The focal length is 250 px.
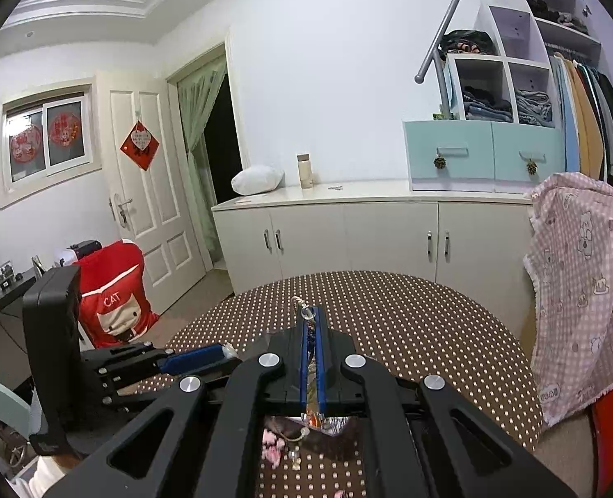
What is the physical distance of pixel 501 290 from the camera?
32.26 inches

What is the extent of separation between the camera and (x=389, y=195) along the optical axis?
36.91 inches

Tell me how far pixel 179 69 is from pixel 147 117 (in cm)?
53.1

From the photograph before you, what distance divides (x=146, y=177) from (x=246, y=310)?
1.805 m

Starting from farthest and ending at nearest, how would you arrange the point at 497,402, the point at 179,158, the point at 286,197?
1. the point at 179,158
2. the point at 286,197
3. the point at 497,402

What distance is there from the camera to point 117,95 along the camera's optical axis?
4.095 ft

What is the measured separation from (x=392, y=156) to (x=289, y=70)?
0.831 metres

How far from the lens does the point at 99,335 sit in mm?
723

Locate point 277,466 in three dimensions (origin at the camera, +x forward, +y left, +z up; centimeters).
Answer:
(17.9, 2.9, -21.3)

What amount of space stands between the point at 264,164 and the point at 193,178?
990 millimetres

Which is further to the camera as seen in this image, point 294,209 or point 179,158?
point 179,158

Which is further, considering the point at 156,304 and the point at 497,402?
the point at 156,304

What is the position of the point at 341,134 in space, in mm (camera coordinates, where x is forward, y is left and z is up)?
(1326, -200, 647)

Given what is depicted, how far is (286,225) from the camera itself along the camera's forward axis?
3.844ft

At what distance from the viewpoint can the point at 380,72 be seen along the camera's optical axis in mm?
1083

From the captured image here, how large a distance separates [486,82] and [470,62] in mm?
281

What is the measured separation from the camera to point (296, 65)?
1259 mm

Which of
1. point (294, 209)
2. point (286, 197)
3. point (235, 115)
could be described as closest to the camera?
point (294, 209)

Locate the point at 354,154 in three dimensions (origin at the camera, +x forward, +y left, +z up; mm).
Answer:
(1341, -270, 529)

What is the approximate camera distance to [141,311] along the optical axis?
34.42 inches

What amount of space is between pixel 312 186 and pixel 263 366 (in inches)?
55.79

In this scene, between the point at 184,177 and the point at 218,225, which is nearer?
the point at 218,225

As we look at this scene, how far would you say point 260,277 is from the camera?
4.516 ft
